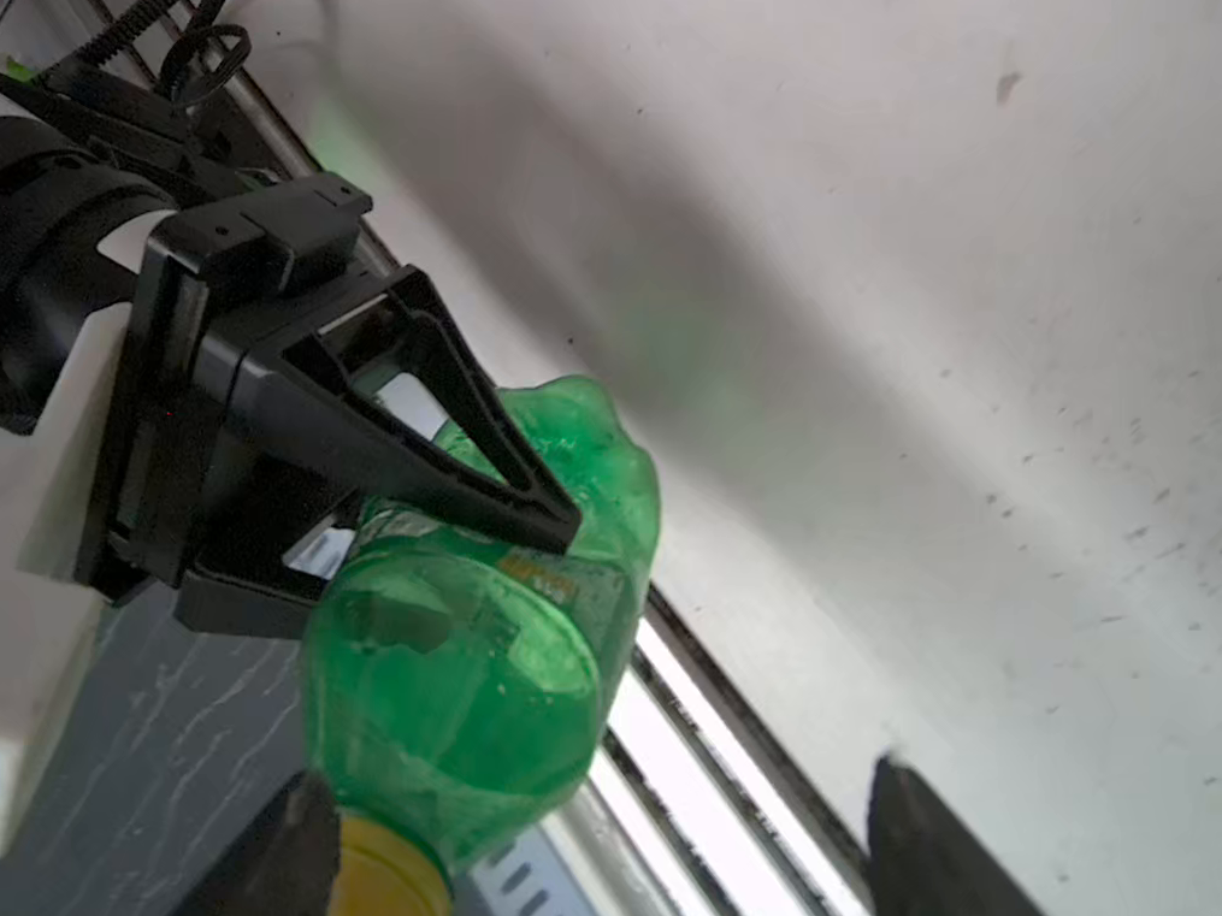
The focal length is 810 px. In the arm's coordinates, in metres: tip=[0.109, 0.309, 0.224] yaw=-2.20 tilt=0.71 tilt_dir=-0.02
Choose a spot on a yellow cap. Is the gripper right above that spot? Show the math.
Yellow cap: at (389, 904)
Going straight down, the gripper lands at: (879, 566)
Error right in the image ≈ -0.039 m
Error up in the image ≈ -0.022 m
Image right, in the arm's axes = (cos(yaw), sin(yaw)) = (cos(-2.20), sin(-2.20)) = (-0.589, -0.808)
Image up, in the arm's axes = (-sin(yaw), cos(yaw)) = (0.808, -0.589)
Move = error right × image right + error up × image up = -0.039 × (-0.589, -0.808) + (-0.022) × (0.808, -0.589) = (0.005, 0.044) m
New position = tip + move = (0.109, 0.309) + (0.005, 0.044) = (0.114, 0.353) m
Length of the move = √(0.005² + 0.044²) = 0.044 m
Lined up (within 0.02 m)? 0.044 ≥ 0.02, so no
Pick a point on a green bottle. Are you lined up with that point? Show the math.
Green bottle: at (470, 638)
Going straight down, the gripper lands at: (879, 566)
Error right in the image ≈ -0.048 m
Error up in the image ≈ 0.006 m (measured parallel to the ground, though from here the point appears below the landing spot)
Image right, in the arm's axes = (cos(yaw), sin(yaw)) = (cos(-2.20), sin(-2.20)) = (-0.589, -0.808)
Image up, in the arm's axes = (-sin(yaw), cos(yaw)) = (0.808, -0.589)
Move = error right × image right + error up × image up = -0.048 × (-0.589, -0.808) + 0.006 × (0.808, -0.589) = (0.033, 0.035) m
New position = tip + move = (0.109, 0.309) + (0.033, 0.035) = (0.142, 0.344) m
Length of the move = √(0.033² + 0.035²) = 0.048 m
Lined up (within 0.02 m)? 0.048 ≥ 0.02, so no
